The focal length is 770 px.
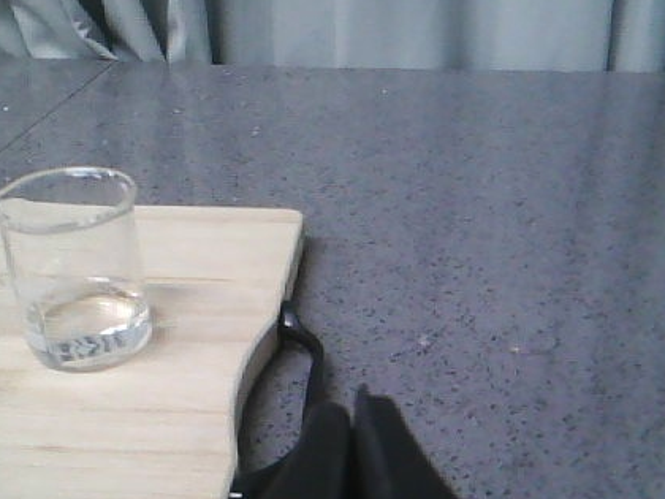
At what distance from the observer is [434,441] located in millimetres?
272

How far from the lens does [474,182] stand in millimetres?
466

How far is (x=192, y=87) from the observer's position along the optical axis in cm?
63.3

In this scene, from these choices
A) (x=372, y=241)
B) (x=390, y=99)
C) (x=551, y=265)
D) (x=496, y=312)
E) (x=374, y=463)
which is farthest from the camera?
(x=390, y=99)

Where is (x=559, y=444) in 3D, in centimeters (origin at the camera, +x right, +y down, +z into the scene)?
(7.9, 6.8, 26.9)

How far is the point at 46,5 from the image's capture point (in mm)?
680

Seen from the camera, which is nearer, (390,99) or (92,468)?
(92,468)

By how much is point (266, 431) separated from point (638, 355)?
15.4cm

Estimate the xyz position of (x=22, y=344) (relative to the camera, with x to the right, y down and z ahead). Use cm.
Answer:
(-11.7, 3.6, 29.8)

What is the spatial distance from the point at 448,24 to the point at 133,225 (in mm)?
455

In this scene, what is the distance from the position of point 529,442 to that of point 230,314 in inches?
4.93

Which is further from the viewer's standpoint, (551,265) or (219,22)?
(219,22)

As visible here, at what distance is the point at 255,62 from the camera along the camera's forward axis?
72.3 cm

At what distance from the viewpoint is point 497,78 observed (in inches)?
25.55

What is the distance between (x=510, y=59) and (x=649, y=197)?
26.4 cm

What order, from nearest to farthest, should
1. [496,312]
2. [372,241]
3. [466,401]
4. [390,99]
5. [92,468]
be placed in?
1. [92,468]
2. [466,401]
3. [496,312]
4. [372,241]
5. [390,99]

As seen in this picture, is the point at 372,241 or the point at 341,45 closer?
the point at 372,241

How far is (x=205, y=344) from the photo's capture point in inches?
11.60

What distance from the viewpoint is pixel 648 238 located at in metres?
0.401

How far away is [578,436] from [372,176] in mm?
242

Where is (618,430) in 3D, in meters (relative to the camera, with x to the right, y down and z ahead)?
(0.102, 0.064, 0.274)

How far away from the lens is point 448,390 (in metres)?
0.296

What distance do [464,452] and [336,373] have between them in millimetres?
63
